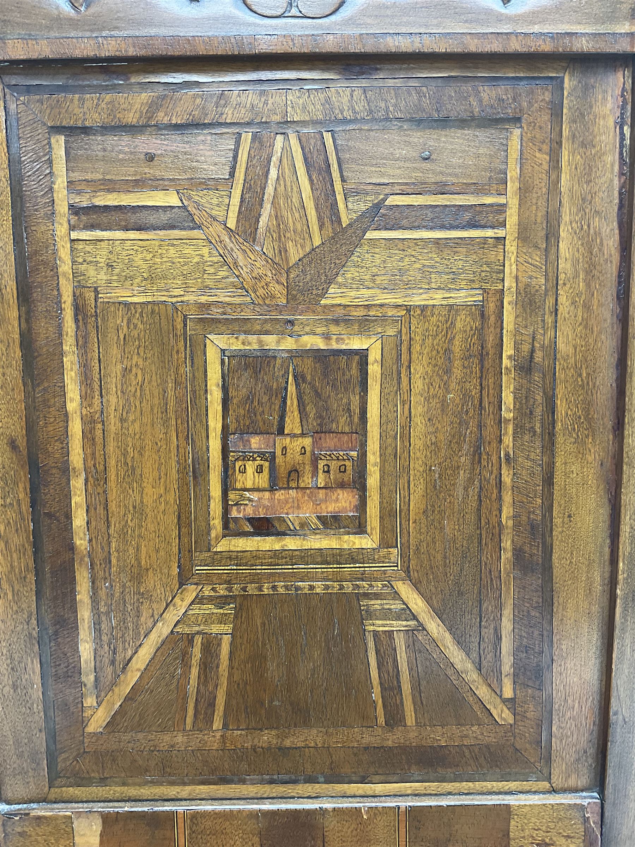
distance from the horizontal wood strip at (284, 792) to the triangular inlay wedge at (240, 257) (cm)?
30.9 centimeters.
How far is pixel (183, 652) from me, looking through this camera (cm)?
40.0 centimeters.
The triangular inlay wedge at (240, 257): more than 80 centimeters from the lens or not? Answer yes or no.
No.
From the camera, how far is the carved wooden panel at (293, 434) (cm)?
39.8 centimeters.
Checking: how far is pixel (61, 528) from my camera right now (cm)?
39.7 centimeters.
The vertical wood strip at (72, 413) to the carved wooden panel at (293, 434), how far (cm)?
12.6 centimeters.
